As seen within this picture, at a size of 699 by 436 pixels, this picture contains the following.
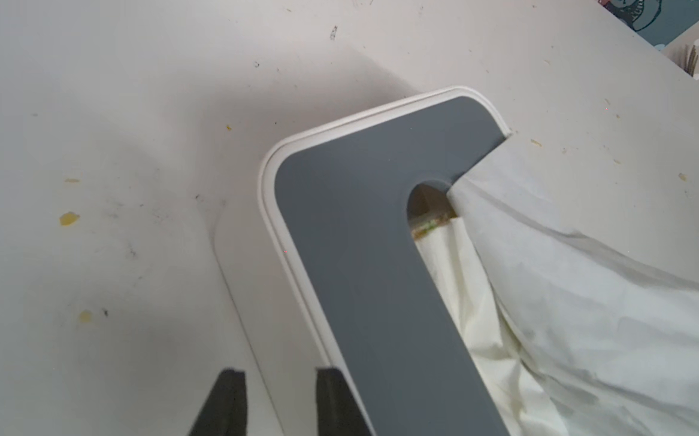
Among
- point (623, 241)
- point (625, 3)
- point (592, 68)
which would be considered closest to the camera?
point (623, 241)

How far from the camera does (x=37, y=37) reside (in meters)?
0.146

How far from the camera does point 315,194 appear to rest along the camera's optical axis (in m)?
0.128

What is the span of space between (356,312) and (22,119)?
0.470 feet

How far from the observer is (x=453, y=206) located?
0.162 meters

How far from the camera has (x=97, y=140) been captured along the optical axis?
15.0 centimetres

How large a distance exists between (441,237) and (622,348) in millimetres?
63

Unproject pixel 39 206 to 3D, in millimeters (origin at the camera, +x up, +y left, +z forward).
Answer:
(3, 115, 134)

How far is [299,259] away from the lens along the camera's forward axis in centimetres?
11.9

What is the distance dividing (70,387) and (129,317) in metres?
0.026

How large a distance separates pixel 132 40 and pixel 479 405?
0.633 feet

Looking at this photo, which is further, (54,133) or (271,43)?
(271,43)

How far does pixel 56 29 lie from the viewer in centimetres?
15.1

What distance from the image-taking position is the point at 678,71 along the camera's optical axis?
1.548 feet

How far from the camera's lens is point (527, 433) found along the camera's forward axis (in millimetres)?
154

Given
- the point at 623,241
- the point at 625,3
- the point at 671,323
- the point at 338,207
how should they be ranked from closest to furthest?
the point at 338,207 < the point at 671,323 < the point at 623,241 < the point at 625,3

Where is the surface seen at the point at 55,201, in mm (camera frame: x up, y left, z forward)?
(5, 111, 137)

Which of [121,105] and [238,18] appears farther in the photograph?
[238,18]

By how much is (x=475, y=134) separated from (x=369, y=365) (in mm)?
101

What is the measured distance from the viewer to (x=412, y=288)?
0.138 metres

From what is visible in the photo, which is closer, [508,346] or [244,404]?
[244,404]

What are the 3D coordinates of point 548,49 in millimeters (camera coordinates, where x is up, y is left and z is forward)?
(135, -165, 356)

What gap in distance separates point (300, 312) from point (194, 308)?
0.060 meters
